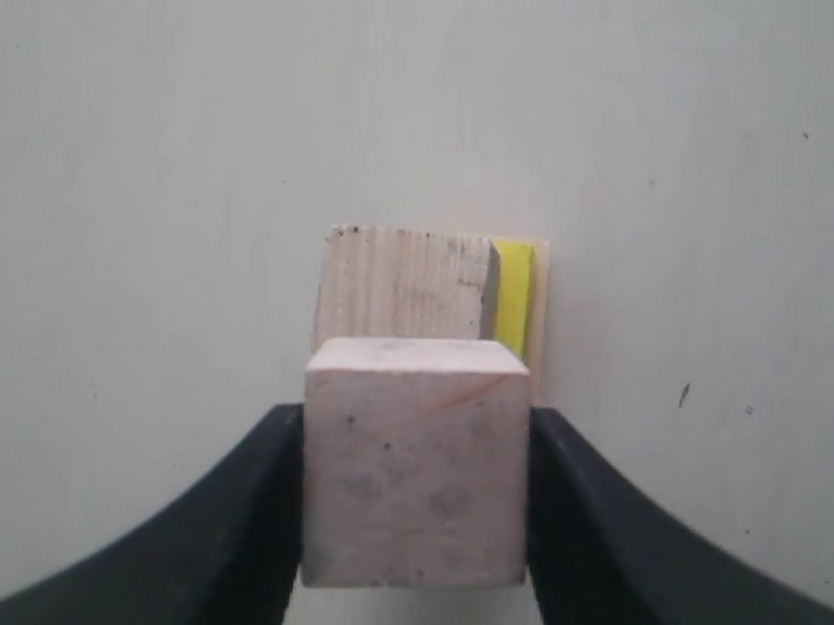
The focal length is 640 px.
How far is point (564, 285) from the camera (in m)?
0.362
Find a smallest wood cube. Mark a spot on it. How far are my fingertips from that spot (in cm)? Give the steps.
Where the fingertips would meet: at (423, 454), depth ≈ 12.0 cm
Smallest wood cube: at (415, 422), depth ≈ 10.8 cm
Ahead = object depth - fingertip depth = 10.8 - 12.0 = -1.2 cm
Right of the fingertips ≈ -0.2 cm
Down from the fingertips ≈ -0.8 cm
Distance = √(ahead² + right² + down²) = √((-1.2)² + (-0.2)² + (-0.8)²) = 1.5 cm
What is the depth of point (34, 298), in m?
0.436
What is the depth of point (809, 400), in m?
0.332
